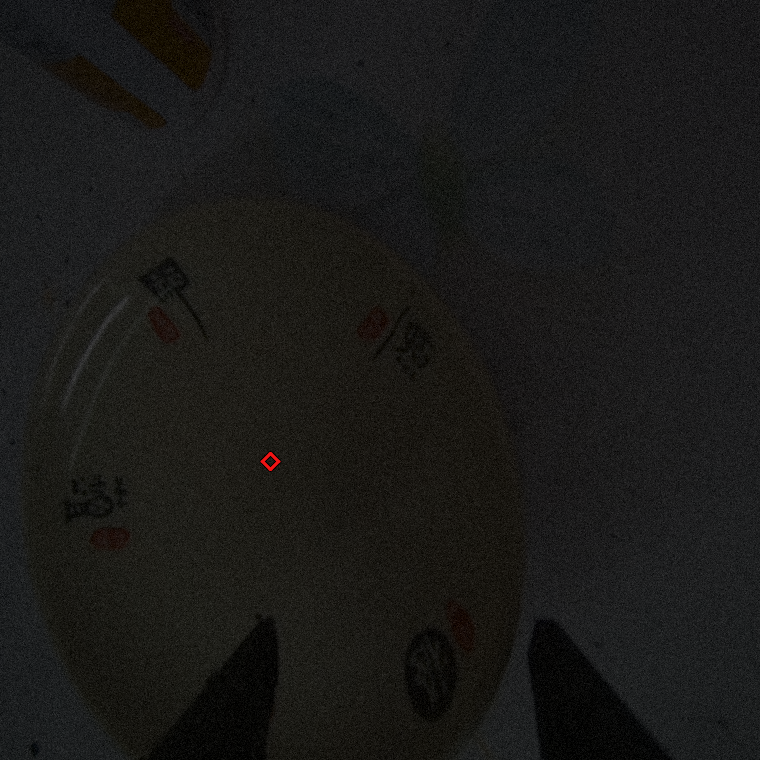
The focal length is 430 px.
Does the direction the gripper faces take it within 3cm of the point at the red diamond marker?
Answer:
no
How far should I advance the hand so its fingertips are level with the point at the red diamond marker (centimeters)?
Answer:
4.6cm
